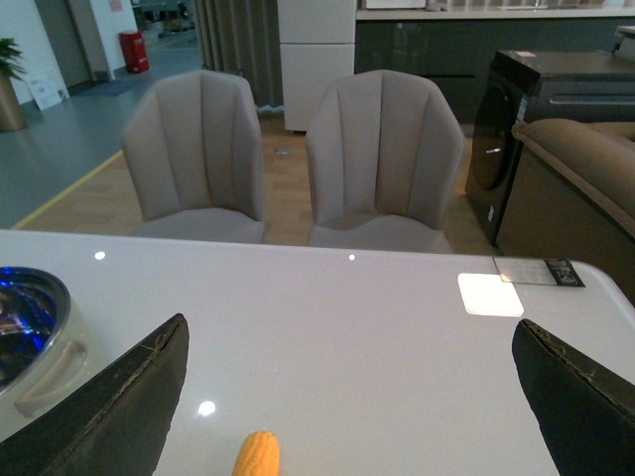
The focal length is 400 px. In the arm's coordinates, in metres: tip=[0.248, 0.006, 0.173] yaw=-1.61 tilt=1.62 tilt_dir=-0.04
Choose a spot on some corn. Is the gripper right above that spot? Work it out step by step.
Corn: pixel (258, 454)
Where the gripper would land: below the image
Gap right in the image ≈ -0.070 m
Gap up in the image ≈ 0.160 m
Image right, in the arm's axes = (cos(yaw), sin(yaw)) = (cos(-1.61), sin(-1.61)) = (-0.039, -0.999)
Image up, in the arm's axes = (-sin(yaw), cos(yaw)) = (0.999, -0.039)
Move = gap right × image right + gap up × image up = -0.070 × (-0.039, -0.999) + 0.160 × (0.999, -0.039) = (0.163, 0.064) m
Target = tip + move = (0.248, 0.006) + (0.163, 0.064) = (0.411, 0.070) m
Length of the move = √(0.163² + 0.064²) = 0.175 m
Lined up (within 0.02 m)? 0.175 ≥ 0.02, so no
